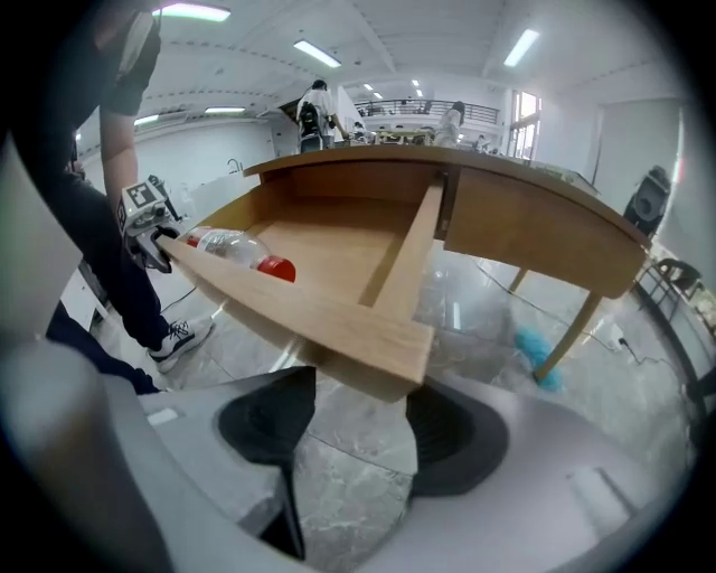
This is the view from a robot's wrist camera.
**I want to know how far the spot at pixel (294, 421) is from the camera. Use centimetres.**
approx. 6.8 cm

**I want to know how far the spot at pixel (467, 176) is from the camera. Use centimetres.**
approx. 16.2 cm

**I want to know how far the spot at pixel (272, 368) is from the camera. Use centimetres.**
approx. 41.8 cm

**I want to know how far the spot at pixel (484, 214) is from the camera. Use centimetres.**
approx. 17.8 cm

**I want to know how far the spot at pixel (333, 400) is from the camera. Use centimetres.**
approx. 35.8 cm

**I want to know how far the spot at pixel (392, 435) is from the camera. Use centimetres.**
approx. 29.1 cm

